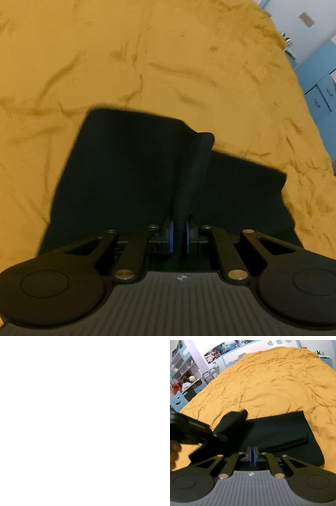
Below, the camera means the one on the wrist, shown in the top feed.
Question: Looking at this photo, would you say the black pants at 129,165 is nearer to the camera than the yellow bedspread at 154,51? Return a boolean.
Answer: True

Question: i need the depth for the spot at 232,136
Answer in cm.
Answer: 31 cm.

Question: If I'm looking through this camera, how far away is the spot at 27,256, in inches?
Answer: The camera is 5 in from the spot at 27,256.

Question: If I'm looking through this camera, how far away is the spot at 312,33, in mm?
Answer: It's 1149 mm away.

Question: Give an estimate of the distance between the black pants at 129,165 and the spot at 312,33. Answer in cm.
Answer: Approximately 221 cm.

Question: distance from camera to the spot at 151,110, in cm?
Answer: Looks like 27 cm.

